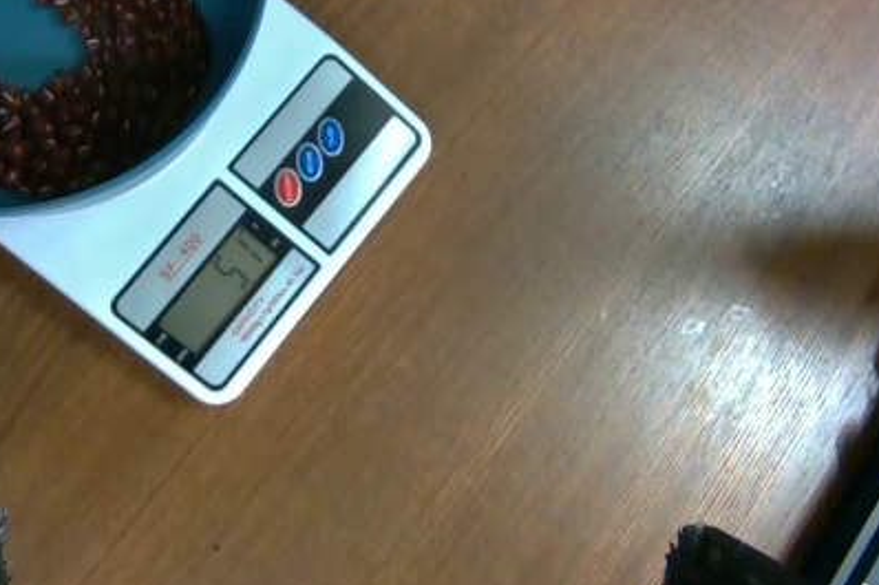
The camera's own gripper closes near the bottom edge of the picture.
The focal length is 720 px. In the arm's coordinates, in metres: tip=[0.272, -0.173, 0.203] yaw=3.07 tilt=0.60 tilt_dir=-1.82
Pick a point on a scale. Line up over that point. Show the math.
Scale: at (197, 261)
Going straight down, the gripper lands at: (284, 453)
Error right in the image ≈ -0.037 m
Error up in the image ≈ 0.077 m
Image right, in the arm's axes = (cos(yaw), sin(yaw)) = (cos(3.07), sin(3.07)) = (-0.997, 0.072)
Image up, in the arm's axes = (-sin(yaw), cos(yaw)) = (-0.072, -0.997)
Move = error right * image right + error up * image up = -0.037 * (-0.997, 0.072) + 0.077 * (-0.072, -0.997) = (0.031, -0.079) m
New position = tip + move = (0.272, -0.173) + (0.031, -0.079) = (0.303, -0.252) m
Distance to move = sqrt(0.031^2 + (-0.079)^2) = 0.085 m
Lined up to begin with (within 0.02 m)? 0.085 >= 0.02, so no
